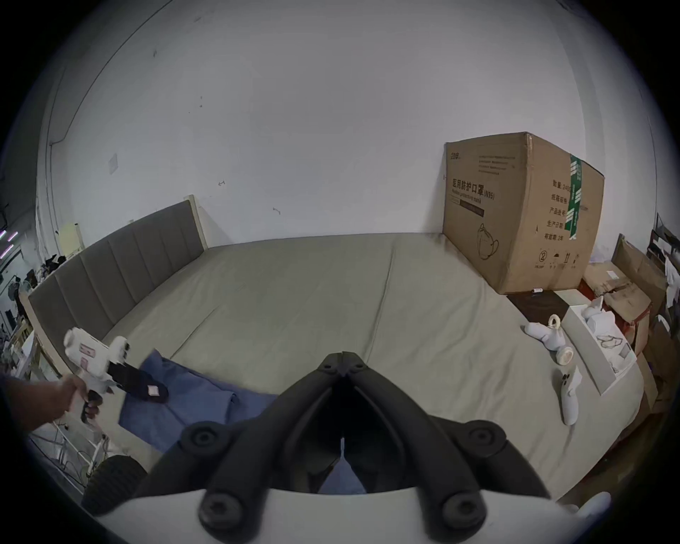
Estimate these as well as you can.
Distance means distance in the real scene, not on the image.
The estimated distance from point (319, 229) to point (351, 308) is 68.1 centimetres.
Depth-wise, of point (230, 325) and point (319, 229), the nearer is point (230, 325).
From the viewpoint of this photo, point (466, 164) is 65.8 centimetres away.
